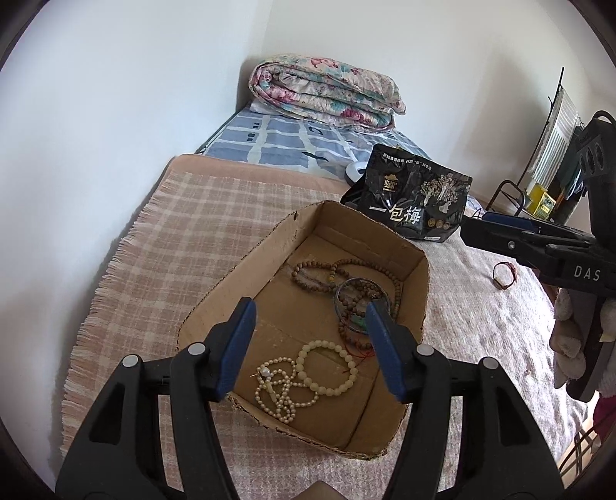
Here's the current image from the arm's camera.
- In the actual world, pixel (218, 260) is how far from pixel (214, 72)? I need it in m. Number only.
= 0.567
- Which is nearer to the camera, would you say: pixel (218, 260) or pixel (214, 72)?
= pixel (218, 260)
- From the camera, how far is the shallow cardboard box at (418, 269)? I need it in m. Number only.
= 0.289
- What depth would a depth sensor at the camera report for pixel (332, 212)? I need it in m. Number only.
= 0.325
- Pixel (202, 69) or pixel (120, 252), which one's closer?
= pixel (120, 252)
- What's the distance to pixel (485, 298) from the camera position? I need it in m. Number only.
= 0.338
